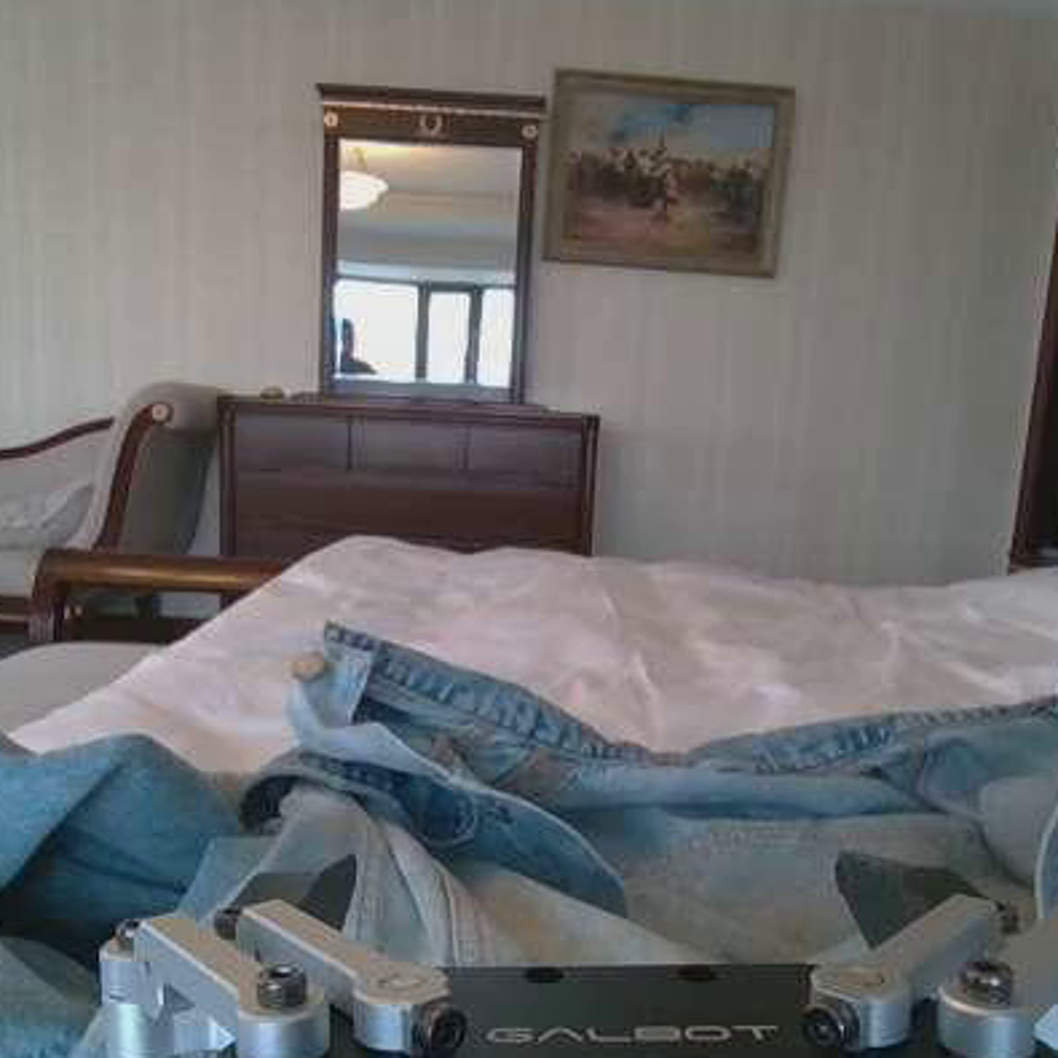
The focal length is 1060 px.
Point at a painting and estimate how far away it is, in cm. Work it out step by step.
Pixel: (665, 164)
Opposite edges: (549, 164), (784, 182)
Size in pixels = √((784 − 549)² + (182 − 164)²) = 236 px
Physical size ≈ 79.4 cm
Depth = focal length × physical size ÷ size in pixels = 1060 × 79.4 ÷ 236 = 356.6 cm
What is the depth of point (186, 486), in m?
3.356
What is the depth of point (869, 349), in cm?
366.8
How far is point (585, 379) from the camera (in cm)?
366.2
